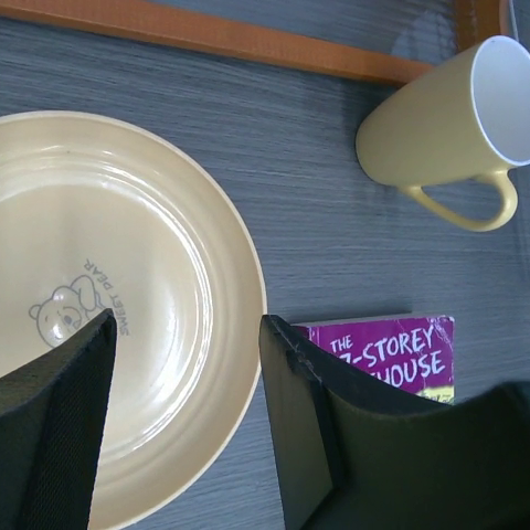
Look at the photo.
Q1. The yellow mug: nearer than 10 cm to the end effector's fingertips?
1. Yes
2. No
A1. 2. No

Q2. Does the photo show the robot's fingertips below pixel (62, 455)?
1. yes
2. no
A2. 2. no

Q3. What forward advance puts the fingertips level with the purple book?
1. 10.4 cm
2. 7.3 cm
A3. 2. 7.3 cm

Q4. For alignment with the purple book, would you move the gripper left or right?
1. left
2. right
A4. 2. right

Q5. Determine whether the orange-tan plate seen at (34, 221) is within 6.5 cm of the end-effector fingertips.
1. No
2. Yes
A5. 1. No

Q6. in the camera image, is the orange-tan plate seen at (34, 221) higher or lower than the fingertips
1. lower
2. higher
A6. 2. higher

